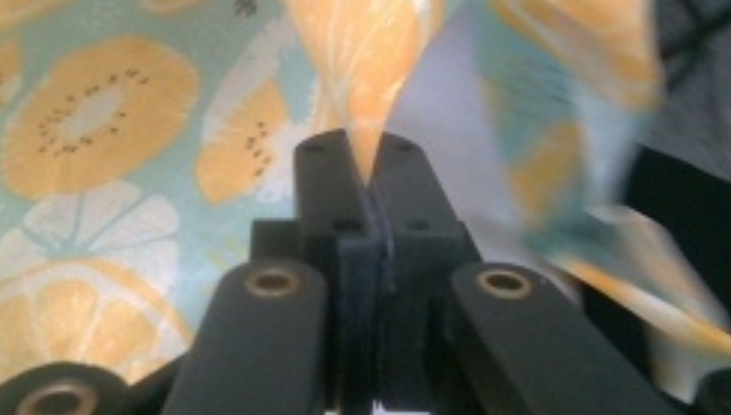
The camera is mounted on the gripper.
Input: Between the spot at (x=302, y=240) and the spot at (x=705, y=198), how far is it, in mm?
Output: 268
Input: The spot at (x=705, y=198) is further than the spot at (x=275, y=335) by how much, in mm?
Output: 236
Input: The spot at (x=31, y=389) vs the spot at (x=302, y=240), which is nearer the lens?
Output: spot at (x=31, y=389)
